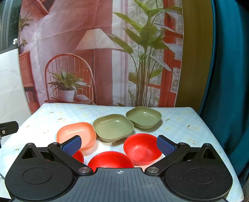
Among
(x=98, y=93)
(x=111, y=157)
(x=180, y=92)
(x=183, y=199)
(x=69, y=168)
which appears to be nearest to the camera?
(x=183, y=199)

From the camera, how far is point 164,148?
10.4 cm

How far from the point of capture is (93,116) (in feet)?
1.87

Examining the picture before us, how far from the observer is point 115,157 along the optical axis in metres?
0.30

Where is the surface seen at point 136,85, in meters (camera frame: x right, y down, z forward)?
(0.100, -0.131, 0.666)

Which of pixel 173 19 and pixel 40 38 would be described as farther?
pixel 40 38

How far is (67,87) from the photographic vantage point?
737 millimetres

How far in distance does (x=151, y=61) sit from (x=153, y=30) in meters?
0.18

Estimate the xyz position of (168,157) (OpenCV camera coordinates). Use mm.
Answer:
(32, 32, 66)

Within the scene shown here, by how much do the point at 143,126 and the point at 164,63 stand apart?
37.3 cm

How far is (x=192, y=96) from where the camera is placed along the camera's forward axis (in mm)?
652

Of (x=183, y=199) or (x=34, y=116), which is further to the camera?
(x=34, y=116)

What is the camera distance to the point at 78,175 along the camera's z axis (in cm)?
5.3

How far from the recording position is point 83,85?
716 millimetres

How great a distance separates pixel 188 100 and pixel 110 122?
0.53 m

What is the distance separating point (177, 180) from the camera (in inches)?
1.73

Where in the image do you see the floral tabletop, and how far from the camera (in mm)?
(178, 124), 492 mm

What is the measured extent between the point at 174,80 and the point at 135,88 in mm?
245
